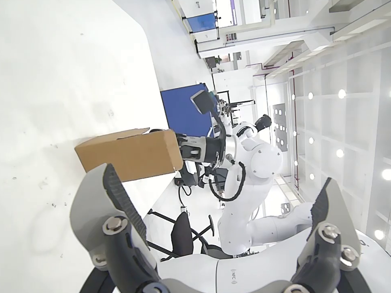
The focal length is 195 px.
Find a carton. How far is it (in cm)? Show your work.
Location: (129, 154)
Edges: (81, 164), (178, 146)
Size in pixels = √((178 - 81)² + (164 - 146)²) = 99 px
Real size ≈ 17.6 cm
Depth = focal length × real size / size in pixels = 195 × 17.6 / 99 = 34.7 cm
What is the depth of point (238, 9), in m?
5.625
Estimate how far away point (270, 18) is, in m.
5.635
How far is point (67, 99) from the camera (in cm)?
32.8
